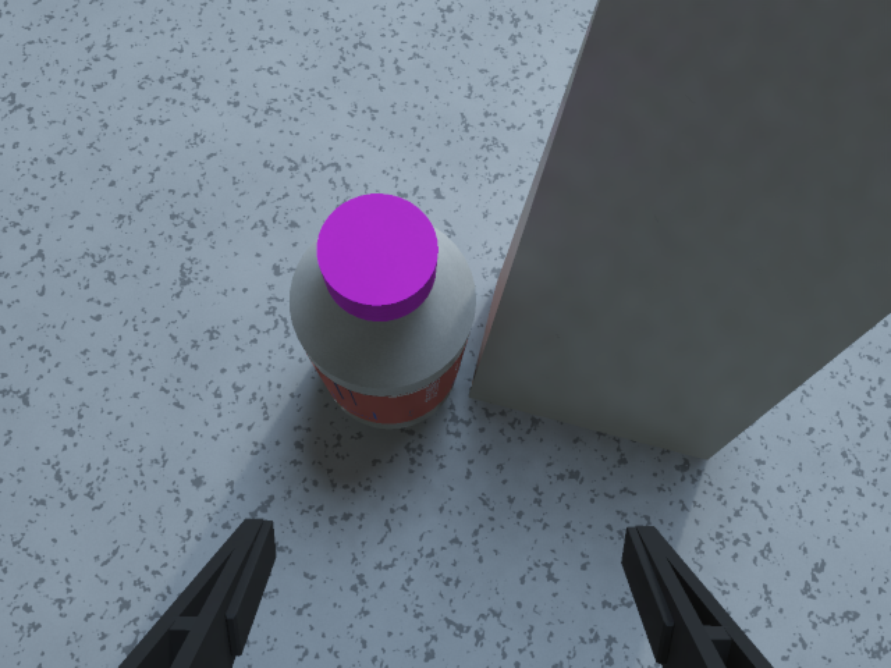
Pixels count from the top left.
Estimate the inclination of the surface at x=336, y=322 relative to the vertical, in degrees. 33°.
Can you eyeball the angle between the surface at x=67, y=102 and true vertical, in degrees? 90°.
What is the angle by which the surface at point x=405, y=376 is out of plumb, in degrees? 32°.
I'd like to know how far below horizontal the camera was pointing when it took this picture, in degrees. 73°.
